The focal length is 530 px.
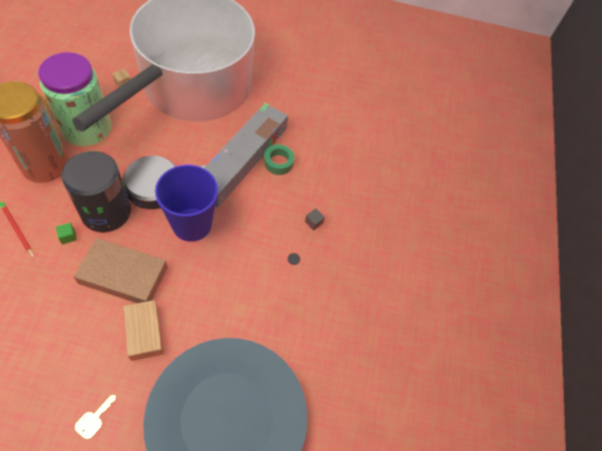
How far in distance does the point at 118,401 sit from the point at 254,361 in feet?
0.588

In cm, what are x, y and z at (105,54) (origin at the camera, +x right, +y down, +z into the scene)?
(-35.8, -31.5, 97.6)

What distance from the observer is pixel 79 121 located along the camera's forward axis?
2.350ft

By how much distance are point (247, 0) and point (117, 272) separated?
65.1 cm

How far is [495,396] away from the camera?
0.730 m

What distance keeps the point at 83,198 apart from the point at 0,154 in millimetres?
243

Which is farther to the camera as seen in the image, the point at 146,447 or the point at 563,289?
the point at 563,289

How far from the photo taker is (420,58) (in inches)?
41.54

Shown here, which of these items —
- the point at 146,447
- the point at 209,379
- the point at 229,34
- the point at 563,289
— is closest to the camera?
the point at 146,447

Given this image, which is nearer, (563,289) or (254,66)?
(563,289)

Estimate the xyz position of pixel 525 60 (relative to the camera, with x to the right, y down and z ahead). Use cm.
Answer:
(45.8, -33.7, 108.4)

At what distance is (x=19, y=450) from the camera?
638 millimetres

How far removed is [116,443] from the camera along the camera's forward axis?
0.652 m

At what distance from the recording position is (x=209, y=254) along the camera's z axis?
0.794 m

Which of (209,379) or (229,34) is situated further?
(229,34)

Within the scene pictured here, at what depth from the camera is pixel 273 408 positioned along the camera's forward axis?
0.688 m

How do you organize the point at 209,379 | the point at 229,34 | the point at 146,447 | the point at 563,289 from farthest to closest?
the point at 229,34 → the point at 563,289 → the point at 209,379 → the point at 146,447

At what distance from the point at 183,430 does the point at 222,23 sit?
0.690 meters

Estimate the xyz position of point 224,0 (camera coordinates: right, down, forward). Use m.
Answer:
(-0.133, -0.390, 0.919)

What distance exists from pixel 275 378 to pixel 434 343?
0.234 meters

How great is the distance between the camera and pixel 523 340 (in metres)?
0.775

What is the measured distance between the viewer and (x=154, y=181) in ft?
2.646

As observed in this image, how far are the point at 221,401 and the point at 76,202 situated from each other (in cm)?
33.2
